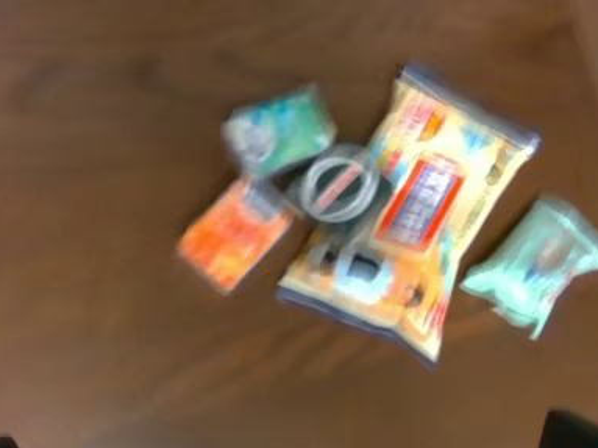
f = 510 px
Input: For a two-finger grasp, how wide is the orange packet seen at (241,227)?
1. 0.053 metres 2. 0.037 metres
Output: 1
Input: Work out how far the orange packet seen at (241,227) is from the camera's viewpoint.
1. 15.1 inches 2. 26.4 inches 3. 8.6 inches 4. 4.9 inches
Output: 1
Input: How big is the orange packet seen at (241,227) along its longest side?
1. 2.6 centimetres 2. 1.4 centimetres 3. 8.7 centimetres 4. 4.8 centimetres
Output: 3
